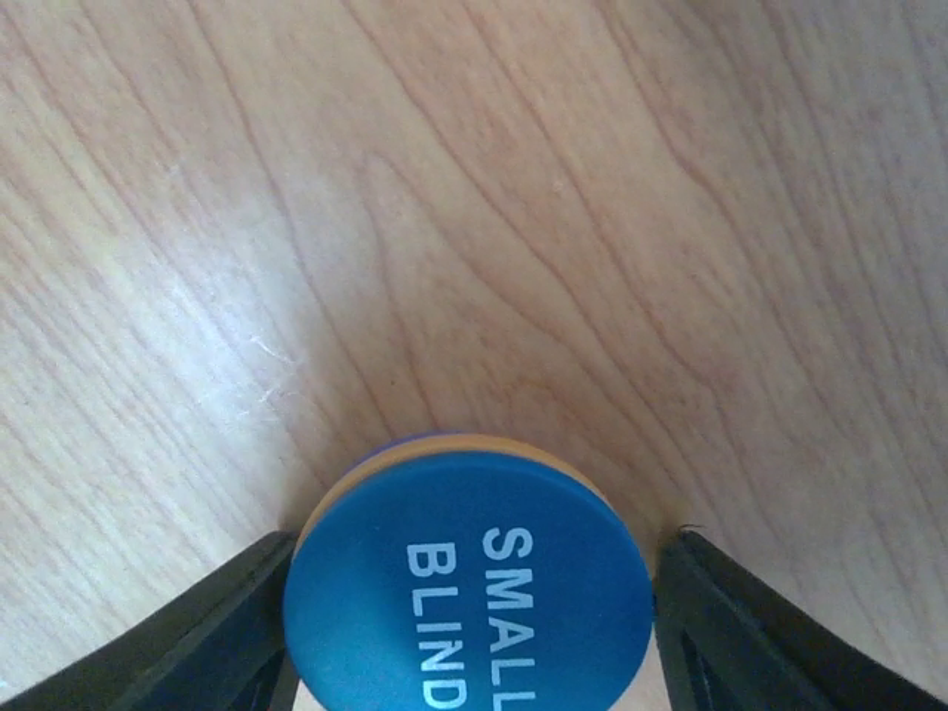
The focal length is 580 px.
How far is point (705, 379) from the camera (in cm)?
8.6
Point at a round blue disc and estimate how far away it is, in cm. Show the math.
Location: (468, 581)
Edge pixels: (288, 581), (649, 581)
Size in pixels = 649 - 288 = 361 px
Real size ~ 4.7 cm
Depth = focal length * real size / size in pixels = 580 * 4.7 / 361 = 7.6 cm
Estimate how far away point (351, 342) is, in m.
0.09
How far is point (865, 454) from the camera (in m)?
0.09
